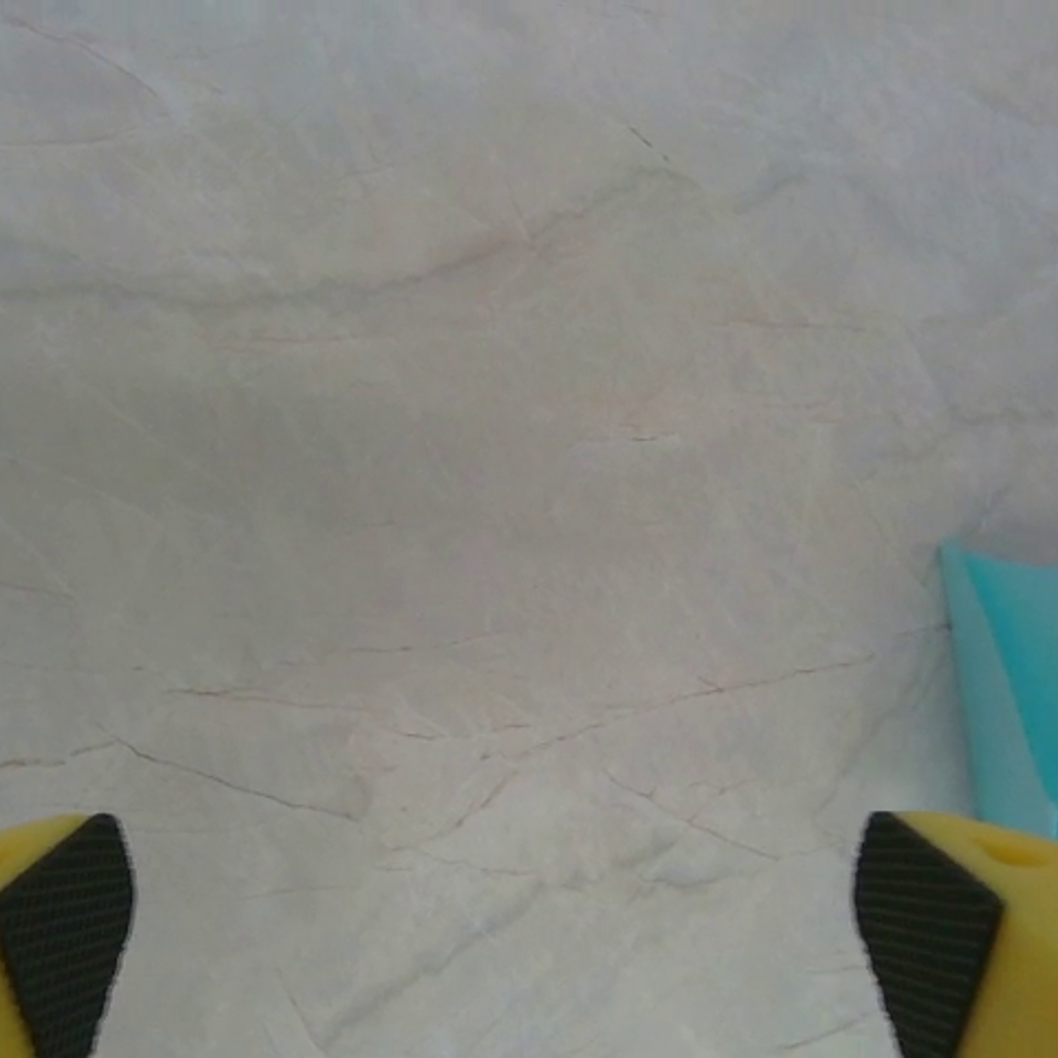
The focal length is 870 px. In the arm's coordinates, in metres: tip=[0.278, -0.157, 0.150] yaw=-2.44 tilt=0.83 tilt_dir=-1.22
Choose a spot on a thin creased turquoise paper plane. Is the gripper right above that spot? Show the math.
Thin creased turquoise paper plane: at (1052, 633)
Going straight down, the gripper lands at: (296, 831)
Error right in the image ≈ 0.225 m
Error up in the image ≈ 0.054 m
Image right, in the arm's axes = (cos(yaw), sin(yaw)) = (cos(-2.44), sin(-2.44)) = (-0.764, -0.645)
Image up, in the arm's axes = (-sin(yaw), cos(yaw)) = (0.645, -0.764)
Move = error right × image right + error up × image up = 0.225 × (-0.764, -0.645) + 0.054 × (0.645, -0.764) = (-0.137, -0.186) m
Goal = tip + move = (0.278, -0.157) + (-0.137, -0.186) = (0.141, -0.343) m
Distance to move = √((-0.137)² + (-0.186)²) = 0.231 m
Lined up (within 0.02 m)? 0.231 ≥ 0.02, so no
